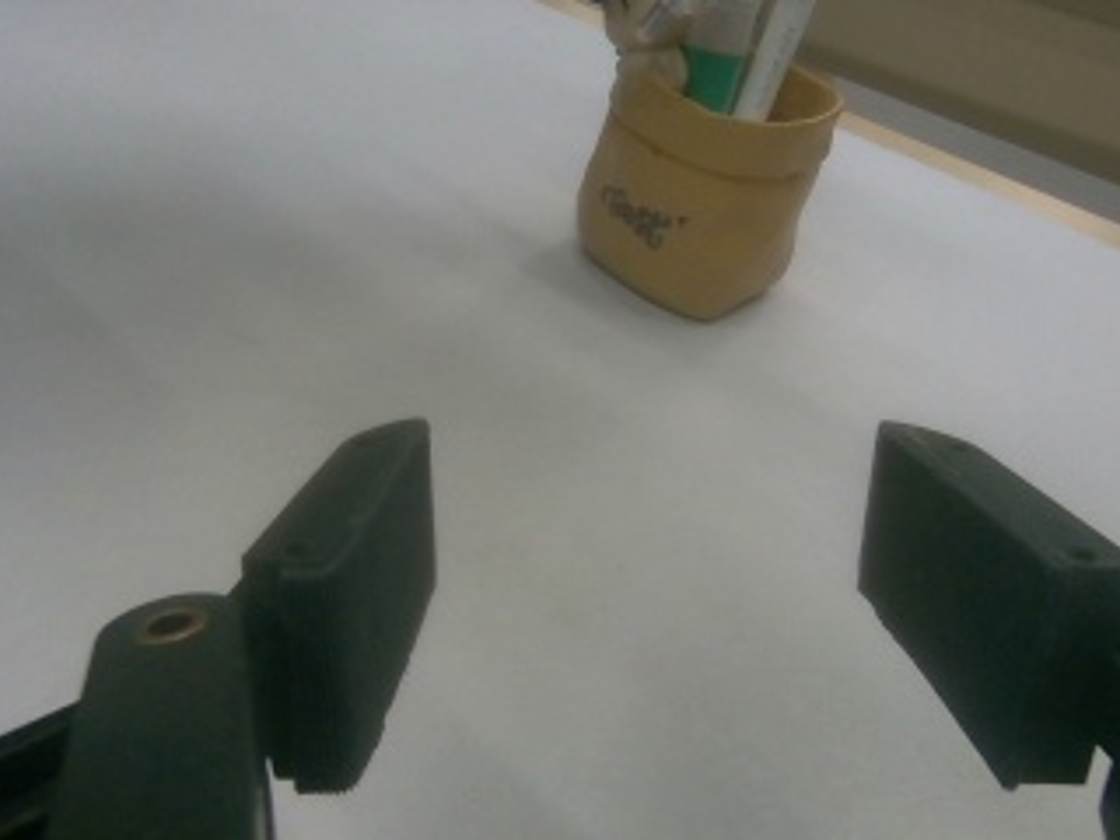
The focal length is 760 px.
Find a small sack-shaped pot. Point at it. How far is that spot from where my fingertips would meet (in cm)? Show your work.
Where the fingertips would meet: pixel (640, 464), depth ≈ 11.2 cm
Small sack-shaped pot: pixel (701, 176), depth ≈ 24.9 cm
Forward = object depth - fingertip depth = 24.9 - 11.2 = 13.7 cm
Right of the fingertips ≈ 3.1 cm
Down from the fingertips ≈ -8.6 cm
Distance = √(forward² + right² + down²) = √(13.7² + 3.1² + (-8.6)²) = 16.5 cm
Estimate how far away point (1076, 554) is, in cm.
6.9
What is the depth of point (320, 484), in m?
0.08
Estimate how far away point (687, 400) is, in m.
0.25
